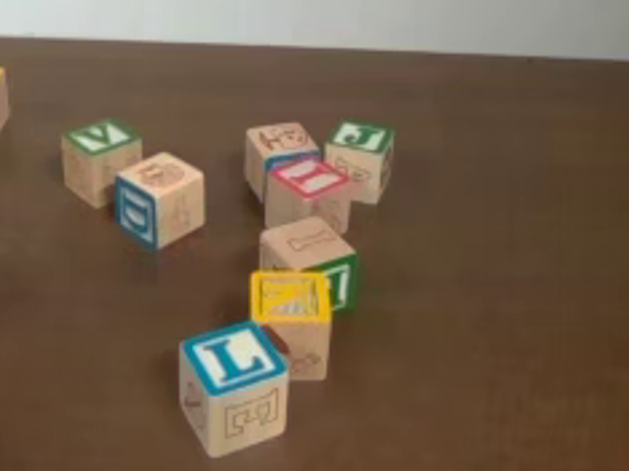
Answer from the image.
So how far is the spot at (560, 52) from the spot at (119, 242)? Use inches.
~14.7 in.
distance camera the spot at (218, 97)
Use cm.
~54.2 cm.
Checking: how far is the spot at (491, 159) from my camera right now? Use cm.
~50.0 cm.
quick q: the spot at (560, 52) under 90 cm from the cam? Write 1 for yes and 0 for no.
1
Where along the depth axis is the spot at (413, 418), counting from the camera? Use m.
~0.336 m.
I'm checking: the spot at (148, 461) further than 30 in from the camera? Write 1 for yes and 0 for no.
0
